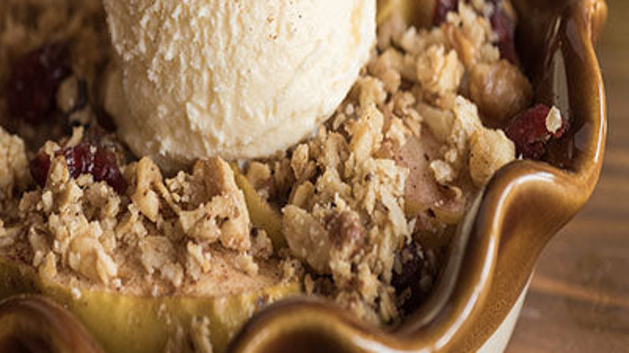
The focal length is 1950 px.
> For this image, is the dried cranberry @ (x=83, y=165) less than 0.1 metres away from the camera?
No.
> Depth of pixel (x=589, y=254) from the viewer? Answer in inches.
14.2 inches.
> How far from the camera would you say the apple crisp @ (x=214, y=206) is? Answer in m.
0.311 metres.
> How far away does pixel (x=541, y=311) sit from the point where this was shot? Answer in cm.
35.3 centimetres.
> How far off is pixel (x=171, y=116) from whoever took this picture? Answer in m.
0.323 metres.
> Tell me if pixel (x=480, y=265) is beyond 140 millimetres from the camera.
Yes.
